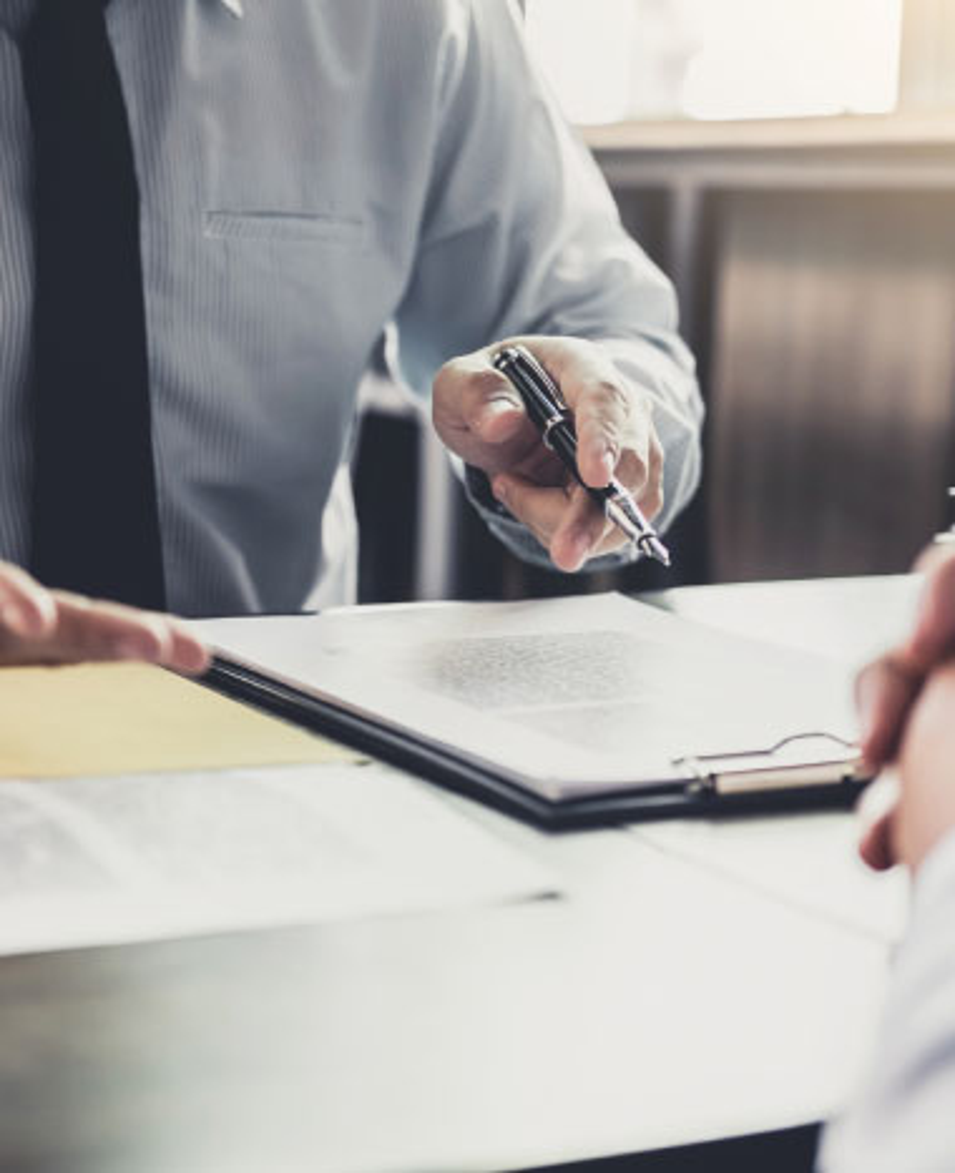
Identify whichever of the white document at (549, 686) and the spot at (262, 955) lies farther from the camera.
white document at (549, 686)

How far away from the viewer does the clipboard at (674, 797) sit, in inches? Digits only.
41.8

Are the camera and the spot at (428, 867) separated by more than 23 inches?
Yes.

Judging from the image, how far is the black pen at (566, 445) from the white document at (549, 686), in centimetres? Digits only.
19.7

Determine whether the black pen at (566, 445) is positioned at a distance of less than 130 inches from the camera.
Yes.

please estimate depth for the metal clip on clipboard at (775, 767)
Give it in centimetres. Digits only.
108.2

